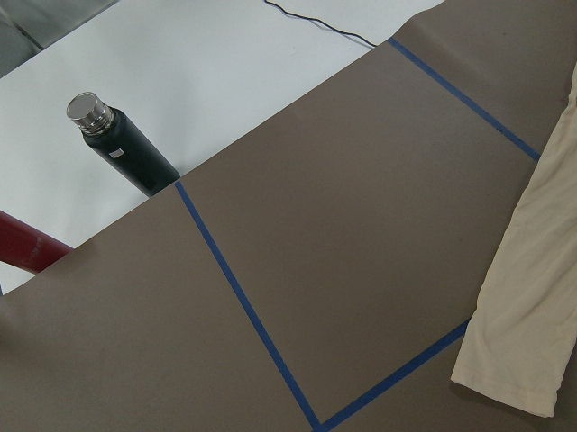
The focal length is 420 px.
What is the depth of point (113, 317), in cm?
56.5
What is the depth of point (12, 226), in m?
0.593
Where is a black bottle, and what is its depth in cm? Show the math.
Position in the image: (109, 130)
Opposite edges: (104, 160), (136, 128)
Apparent size = sqrt((136 - 104)^2 + (160 - 128)^2) = 45 px
Real size: about 6.8 cm
Depth = focal length * real size / apparent size = 420 * 6.8 / 45 = 63.5 cm
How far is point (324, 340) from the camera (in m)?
0.487
